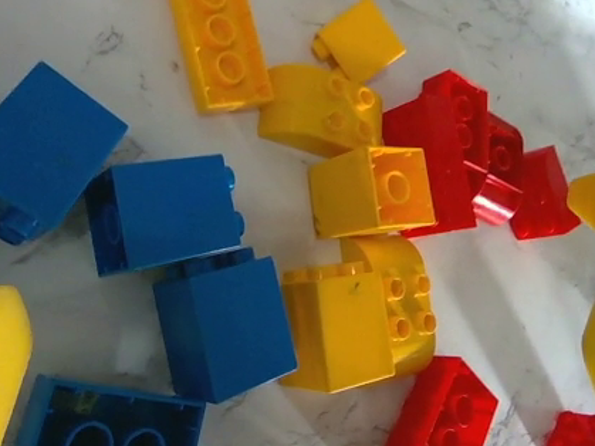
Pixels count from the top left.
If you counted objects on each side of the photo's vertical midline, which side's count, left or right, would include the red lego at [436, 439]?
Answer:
right
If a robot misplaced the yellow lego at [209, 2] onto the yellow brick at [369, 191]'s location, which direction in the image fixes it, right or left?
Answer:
left
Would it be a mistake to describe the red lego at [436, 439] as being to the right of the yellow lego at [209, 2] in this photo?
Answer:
no
